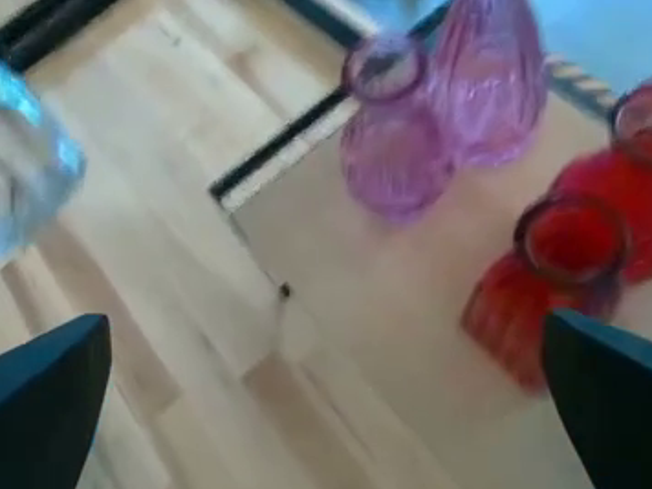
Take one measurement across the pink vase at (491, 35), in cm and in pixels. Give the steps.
Actual size ≈ 4.7 cm
Edge pixels: (438, 35), (539, 35)
Size in pixels = 539 - 438 = 101 px
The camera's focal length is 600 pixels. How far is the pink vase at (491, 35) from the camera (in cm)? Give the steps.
Distance from the camera = focal length · actual size / size in pixels = 600 · 4.7 / 101 = 27.9 cm
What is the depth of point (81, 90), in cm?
67.2
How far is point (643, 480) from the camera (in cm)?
8.1
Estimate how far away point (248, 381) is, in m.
0.478
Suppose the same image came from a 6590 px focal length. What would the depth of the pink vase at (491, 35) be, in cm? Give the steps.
Distance from the camera = focal length · actual size / size in pixels = 6590 · 4.7 / 101 = 306.7 cm
